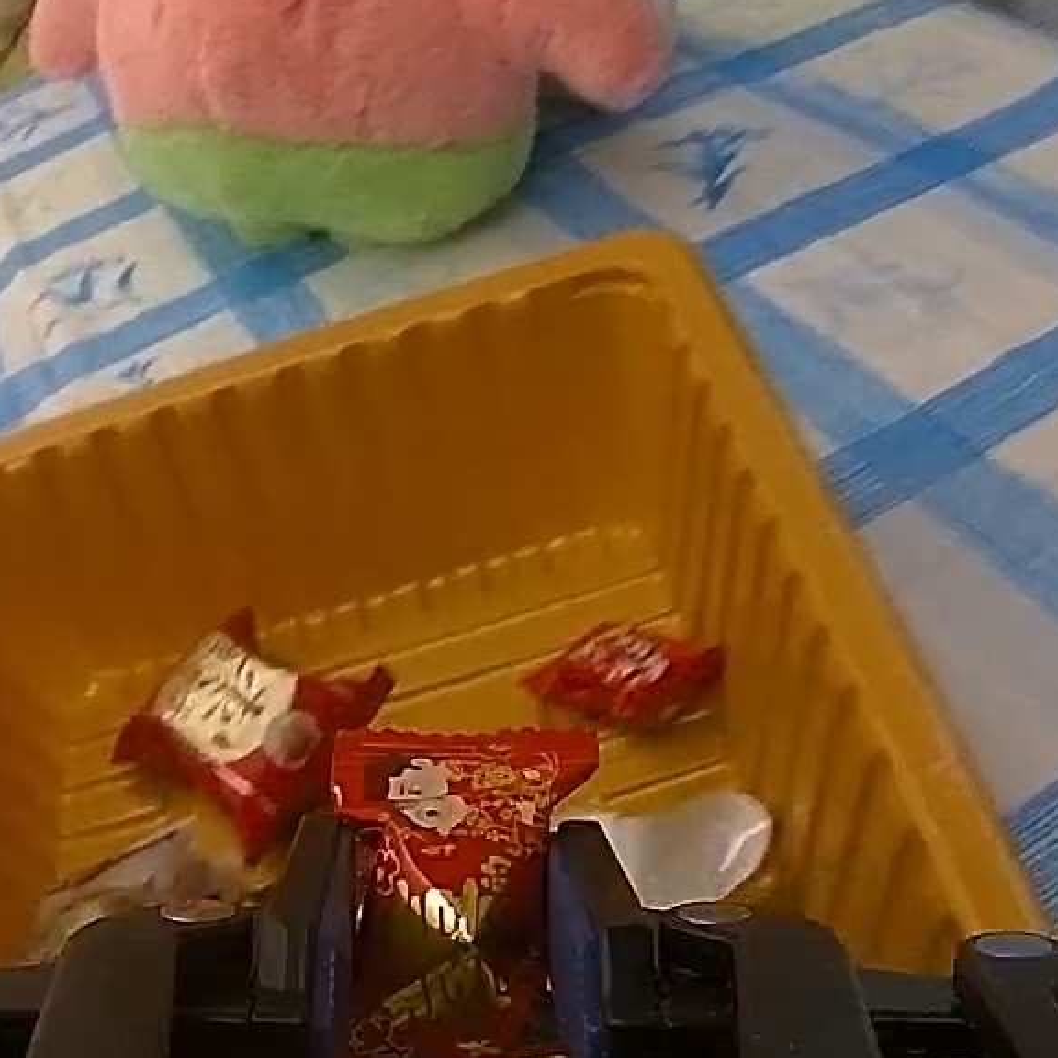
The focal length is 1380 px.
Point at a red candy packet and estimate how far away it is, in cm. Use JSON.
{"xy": [619, 676], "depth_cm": 29.4}
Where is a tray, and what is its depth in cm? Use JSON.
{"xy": [467, 476], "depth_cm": 34.7}
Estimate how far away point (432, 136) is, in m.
0.44
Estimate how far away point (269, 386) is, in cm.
33.4
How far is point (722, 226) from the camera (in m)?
0.46
